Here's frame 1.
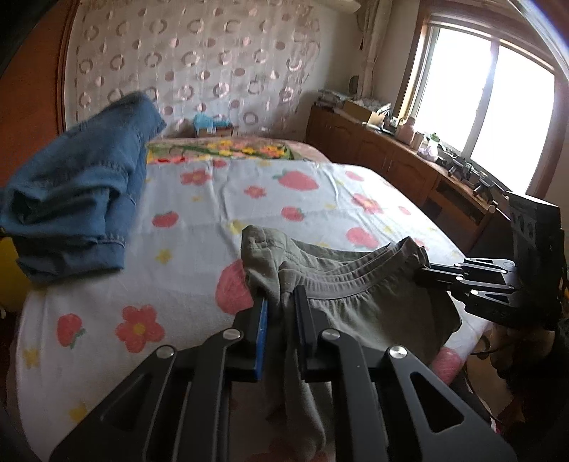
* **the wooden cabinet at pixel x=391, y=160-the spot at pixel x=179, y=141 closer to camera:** spot at pixel x=179, y=141
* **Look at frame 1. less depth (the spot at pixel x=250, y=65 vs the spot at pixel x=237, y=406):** spot at pixel x=237, y=406
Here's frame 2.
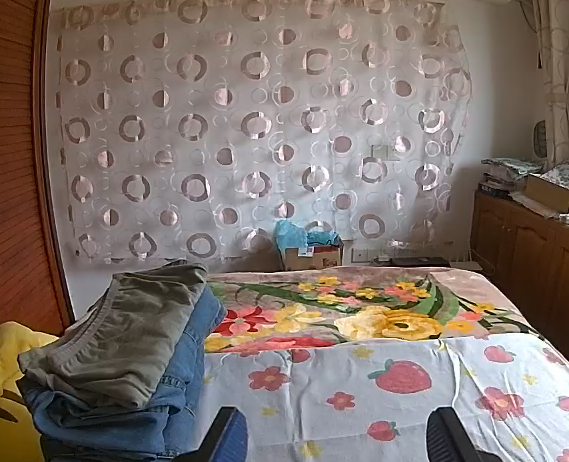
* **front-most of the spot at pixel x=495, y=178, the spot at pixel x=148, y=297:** spot at pixel x=148, y=297
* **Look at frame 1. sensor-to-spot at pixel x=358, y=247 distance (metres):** 0.27
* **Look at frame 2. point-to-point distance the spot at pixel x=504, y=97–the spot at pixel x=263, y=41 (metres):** 1.41
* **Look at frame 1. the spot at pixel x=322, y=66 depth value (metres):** 1.70
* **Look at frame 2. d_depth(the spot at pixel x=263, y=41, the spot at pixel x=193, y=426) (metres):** 1.55
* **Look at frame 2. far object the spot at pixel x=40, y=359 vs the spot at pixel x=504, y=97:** spot at pixel x=504, y=97
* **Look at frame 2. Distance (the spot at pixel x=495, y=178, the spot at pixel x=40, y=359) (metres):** 2.30
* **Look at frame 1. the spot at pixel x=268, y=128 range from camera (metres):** 1.95
